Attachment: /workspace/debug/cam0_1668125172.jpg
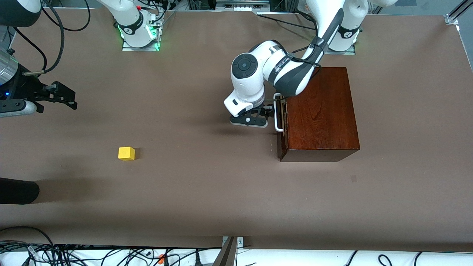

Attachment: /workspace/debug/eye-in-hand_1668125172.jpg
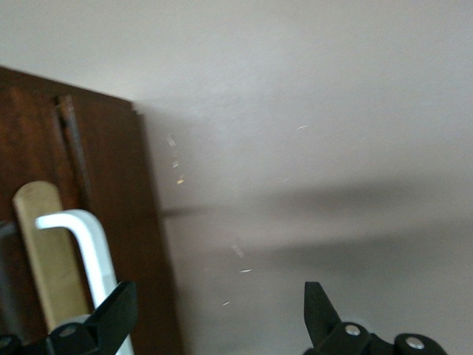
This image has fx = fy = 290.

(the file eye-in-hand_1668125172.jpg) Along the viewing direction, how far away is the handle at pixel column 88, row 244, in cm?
Somewhere near 17.2cm.

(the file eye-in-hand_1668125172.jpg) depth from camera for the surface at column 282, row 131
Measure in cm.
It's about 28.9cm away.

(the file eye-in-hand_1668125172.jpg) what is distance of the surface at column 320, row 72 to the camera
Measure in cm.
Estimated at 27.5cm.

